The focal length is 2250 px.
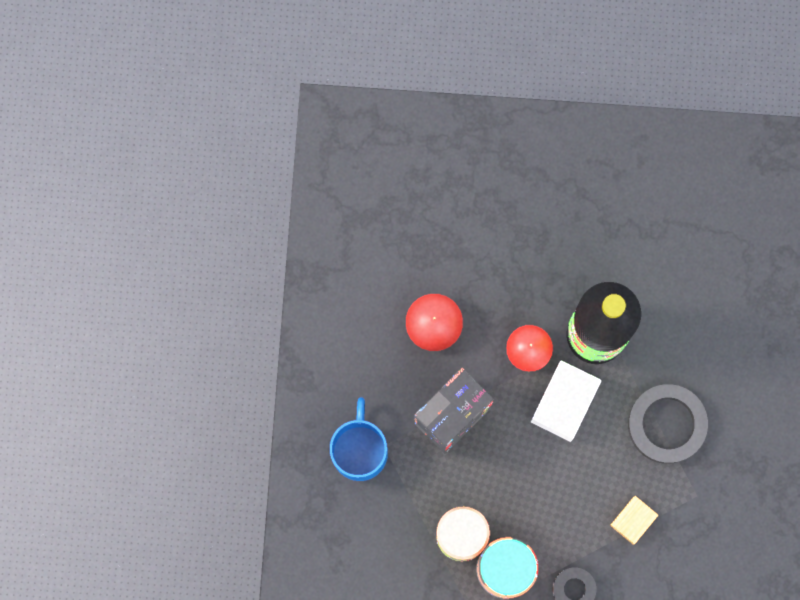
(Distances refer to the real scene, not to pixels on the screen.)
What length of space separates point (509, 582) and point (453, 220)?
21.95 inches

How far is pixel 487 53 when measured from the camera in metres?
4.00

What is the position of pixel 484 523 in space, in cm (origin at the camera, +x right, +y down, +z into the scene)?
(11.9, 31.5, 316.8)

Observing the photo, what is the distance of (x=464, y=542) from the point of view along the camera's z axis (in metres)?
3.16

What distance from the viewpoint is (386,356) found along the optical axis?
331.4 cm

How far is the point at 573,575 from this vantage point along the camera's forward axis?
3.25m

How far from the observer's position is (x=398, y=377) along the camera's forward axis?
330.9 centimetres

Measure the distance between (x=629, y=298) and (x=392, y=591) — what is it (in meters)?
0.57

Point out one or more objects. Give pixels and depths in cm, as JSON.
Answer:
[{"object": "jar", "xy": [507, 568], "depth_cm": 313.8}]

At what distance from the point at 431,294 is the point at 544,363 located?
193mm

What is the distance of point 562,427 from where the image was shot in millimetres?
3240

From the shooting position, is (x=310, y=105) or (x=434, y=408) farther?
(x=310, y=105)

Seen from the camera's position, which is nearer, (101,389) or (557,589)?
(557,589)

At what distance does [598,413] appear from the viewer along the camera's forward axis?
10.822 ft

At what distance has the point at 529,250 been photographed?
3.33 meters

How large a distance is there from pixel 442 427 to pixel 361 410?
0.14m

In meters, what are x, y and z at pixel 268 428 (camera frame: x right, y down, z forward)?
(-0.229, 0.224, 3.907)
